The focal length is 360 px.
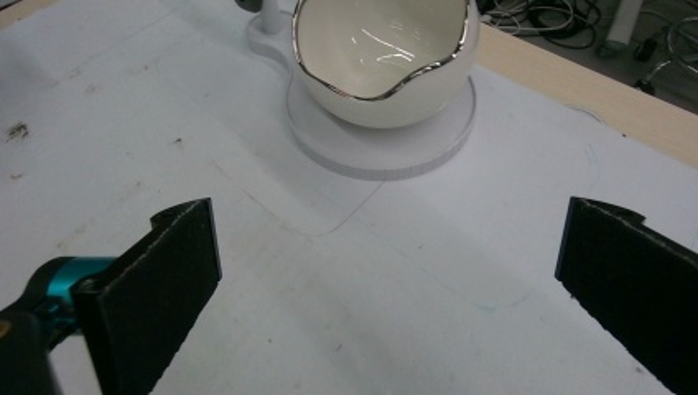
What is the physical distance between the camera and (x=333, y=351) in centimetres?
22.1

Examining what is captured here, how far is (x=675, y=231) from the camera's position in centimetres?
25.2

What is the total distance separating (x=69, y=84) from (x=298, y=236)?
296 mm

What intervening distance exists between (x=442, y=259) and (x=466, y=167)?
83 mm

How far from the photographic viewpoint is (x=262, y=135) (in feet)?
1.02

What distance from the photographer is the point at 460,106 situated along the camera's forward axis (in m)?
0.30

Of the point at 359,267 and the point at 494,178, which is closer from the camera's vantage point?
the point at 359,267

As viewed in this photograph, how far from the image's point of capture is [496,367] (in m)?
0.21

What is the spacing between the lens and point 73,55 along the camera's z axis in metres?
0.38

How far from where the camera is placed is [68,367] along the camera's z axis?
0.728 ft

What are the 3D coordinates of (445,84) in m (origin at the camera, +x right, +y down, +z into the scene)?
(0.065, -0.076, 0.237)

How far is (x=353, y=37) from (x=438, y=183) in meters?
0.14

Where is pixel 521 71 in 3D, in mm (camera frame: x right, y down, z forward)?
(173, -126, 354)

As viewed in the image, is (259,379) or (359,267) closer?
(259,379)

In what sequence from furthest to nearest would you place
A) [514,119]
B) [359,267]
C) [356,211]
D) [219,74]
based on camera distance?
1. [219,74]
2. [514,119]
3. [356,211]
4. [359,267]

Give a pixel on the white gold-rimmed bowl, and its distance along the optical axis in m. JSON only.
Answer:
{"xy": [382, 63], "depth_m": 0.317}

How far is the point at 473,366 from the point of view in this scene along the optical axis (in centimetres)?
21.4

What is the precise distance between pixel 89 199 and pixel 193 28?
22.1 centimetres
